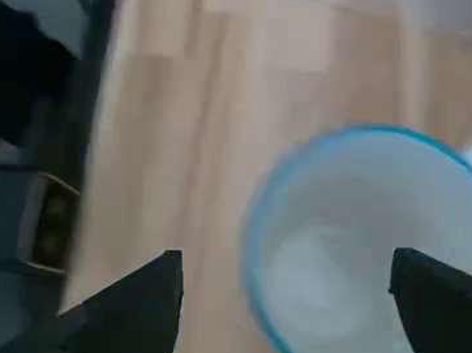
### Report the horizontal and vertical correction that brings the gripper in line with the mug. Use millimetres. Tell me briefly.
Just 28 millimetres to the right and 61 millimetres down.

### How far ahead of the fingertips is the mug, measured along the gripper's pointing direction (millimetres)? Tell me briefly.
About 102 millimetres along the axis.

